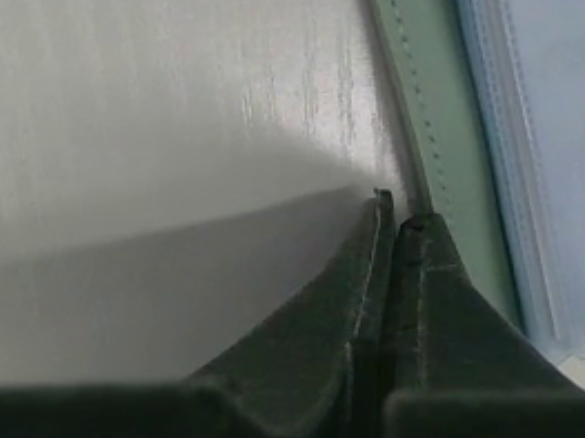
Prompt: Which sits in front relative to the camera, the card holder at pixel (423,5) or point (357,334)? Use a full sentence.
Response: When the card holder at pixel (423,5) and point (357,334) are compared by distance to the camera, the closer is point (357,334).

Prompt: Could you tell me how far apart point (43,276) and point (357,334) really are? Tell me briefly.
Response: The distance of point (43,276) from point (357,334) is about 0.063 m.

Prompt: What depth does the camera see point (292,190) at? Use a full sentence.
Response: From the look of it, point (292,190) is 0.146 m from the camera.

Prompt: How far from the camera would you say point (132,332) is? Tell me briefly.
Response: The depth at point (132,332) is 0.146 m.

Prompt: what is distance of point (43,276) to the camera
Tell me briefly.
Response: The camera is separated from point (43,276) by 0.139 m.

